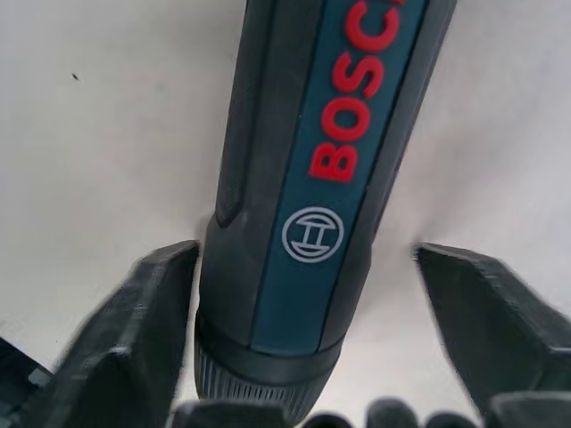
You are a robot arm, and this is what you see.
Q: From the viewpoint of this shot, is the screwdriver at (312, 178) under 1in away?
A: No.
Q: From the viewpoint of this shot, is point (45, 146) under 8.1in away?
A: Yes.
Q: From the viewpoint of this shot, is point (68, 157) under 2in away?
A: No.
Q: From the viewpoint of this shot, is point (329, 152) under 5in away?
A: Yes.
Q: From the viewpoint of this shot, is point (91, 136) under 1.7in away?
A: No.
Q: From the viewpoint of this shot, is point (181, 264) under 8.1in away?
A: Yes.
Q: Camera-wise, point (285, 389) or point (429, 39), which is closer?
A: Point (429, 39) is the nearer one.
